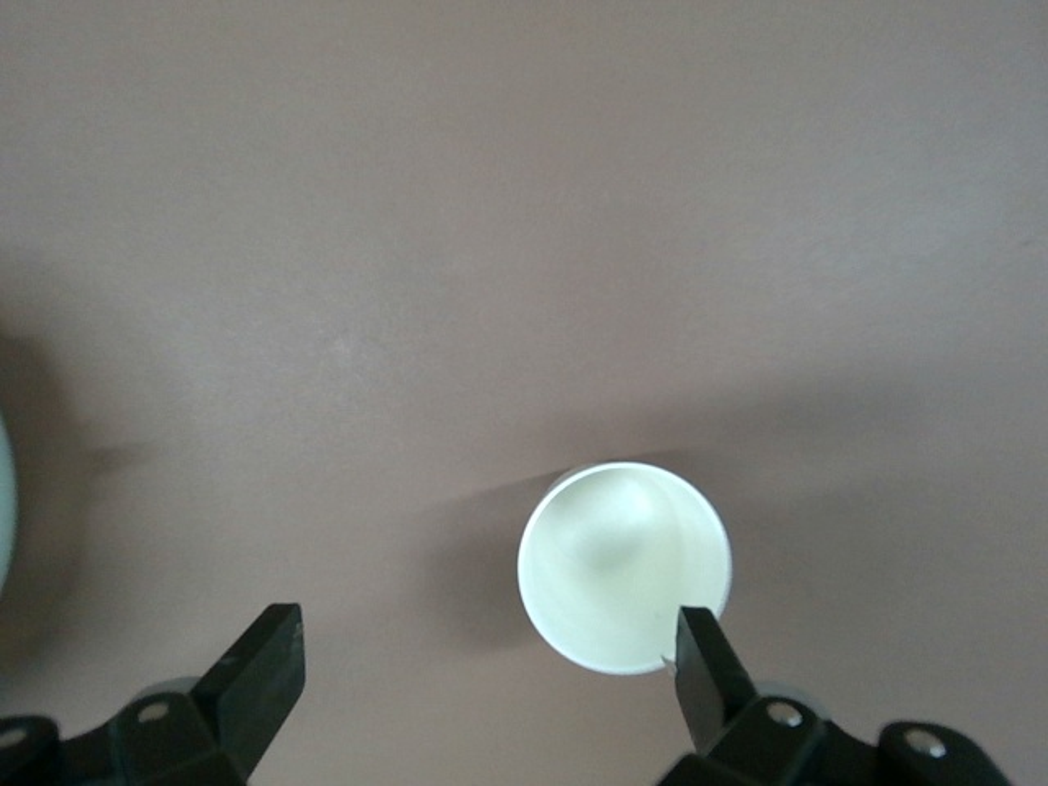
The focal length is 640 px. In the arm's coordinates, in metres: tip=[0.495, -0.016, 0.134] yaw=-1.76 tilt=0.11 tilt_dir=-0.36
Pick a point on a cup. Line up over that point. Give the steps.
Cup: at (626, 565)
Where the gripper would land: (503, 534)
Offset right in the picture ~ 0.059 m
Offset up in the picture ~ -0.016 m
Picture right, in the arm's axes = (cos(yaw), sin(yaw)) = (cos(-1.76), sin(-1.76)) = (-0.188, -0.982)
Picture up, in the arm's axes = (-sin(yaw), cos(yaw)) = (0.982, -0.188)
Move = offset right * picture right + offset up * picture up = 0.059 * (-0.188, -0.982) + (-0.016) * (0.982, -0.188) = (-0.027, -0.055) m
New position = tip + move = (0.495, -0.016) + (-0.027, -0.055) = (0.468, -0.071) m
Distance to move = sqrt((-0.027)**2 + (-0.055)**2) = 0.061 m
Lined up to begin with (within 0.02 m)? 0.061 >= 0.02, so no
